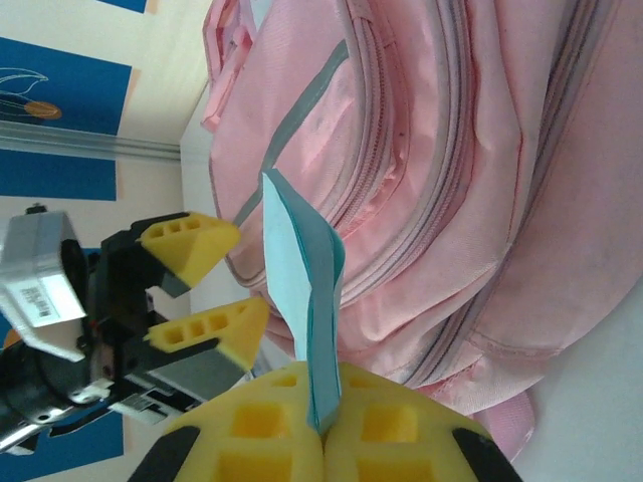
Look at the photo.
Query: Between the backpack at pixel (x=452, y=151) and the spot at pixel (x=182, y=269), how much farther out is the latter?
Result: Approximately 12.1 cm.
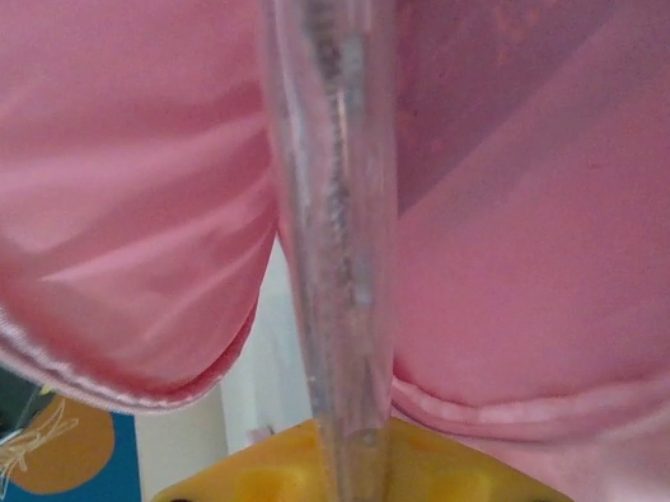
Query: Between the spot at pixel (x=646, y=183) and the spot at pixel (x=473, y=160), how much farther out is the latter?
Result: Approximately 4.6 cm.
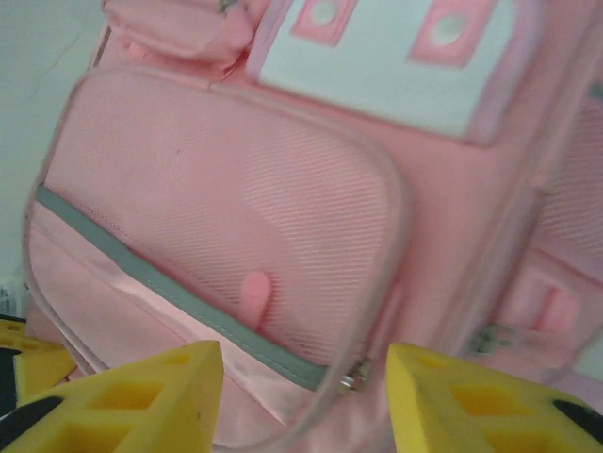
Query: Between the spot at pixel (x=307, y=91) and the spot at pixel (x=132, y=148), how much farther out is the latter?
Result: Approximately 3.2 cm.
